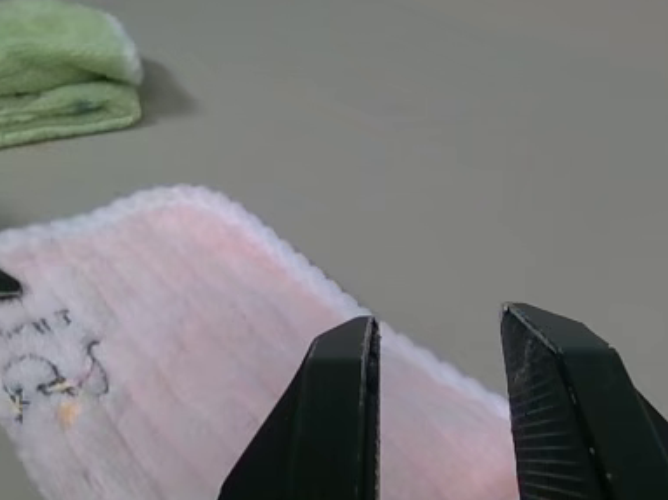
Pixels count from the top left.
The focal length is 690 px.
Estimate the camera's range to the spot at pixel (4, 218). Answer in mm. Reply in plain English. Relative to the camera, the spot at pixel (4, 218) sits at a depth of 347mm.
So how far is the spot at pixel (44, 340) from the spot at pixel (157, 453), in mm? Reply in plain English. The direct distance between the spot at pixel (44, 340) and the spot at pixel (157, 453) works out to 73mm.
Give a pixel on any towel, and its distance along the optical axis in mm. (177, 384), 232mm
